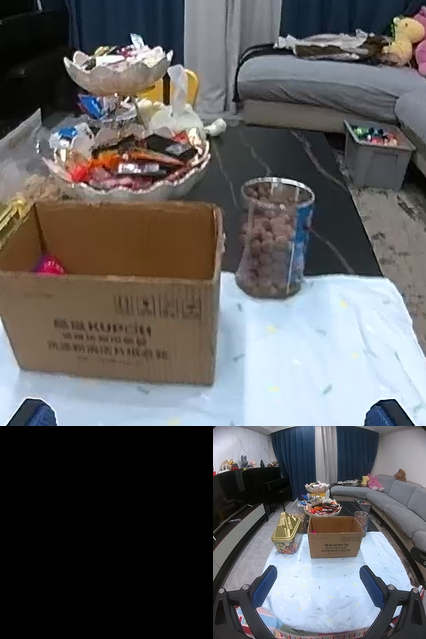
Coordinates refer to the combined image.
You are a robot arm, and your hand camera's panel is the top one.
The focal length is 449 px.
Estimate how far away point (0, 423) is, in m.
0.43
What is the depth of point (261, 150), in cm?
107.1
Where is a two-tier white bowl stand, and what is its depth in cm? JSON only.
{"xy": [125, 170], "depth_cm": 68.7}
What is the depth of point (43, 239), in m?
0.55
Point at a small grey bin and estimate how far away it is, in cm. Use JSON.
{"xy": [378, 147], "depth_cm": 170.7}
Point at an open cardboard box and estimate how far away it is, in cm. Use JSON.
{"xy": [115, 300], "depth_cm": 41.5}
